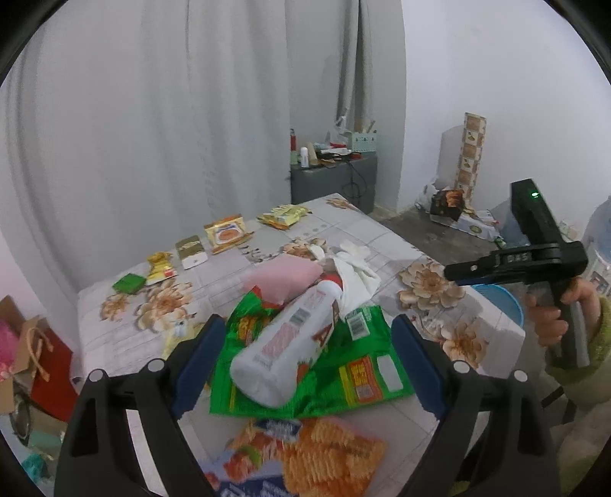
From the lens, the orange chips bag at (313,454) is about 6.6 inches away.
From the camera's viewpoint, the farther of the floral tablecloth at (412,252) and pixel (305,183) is pixel (305,183).
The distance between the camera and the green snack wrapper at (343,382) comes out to 9.3 inches.
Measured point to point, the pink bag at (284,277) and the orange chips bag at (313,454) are 9.4 inches apart.
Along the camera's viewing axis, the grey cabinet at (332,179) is 46.3 inches out.
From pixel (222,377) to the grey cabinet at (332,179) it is 44.2 inches.
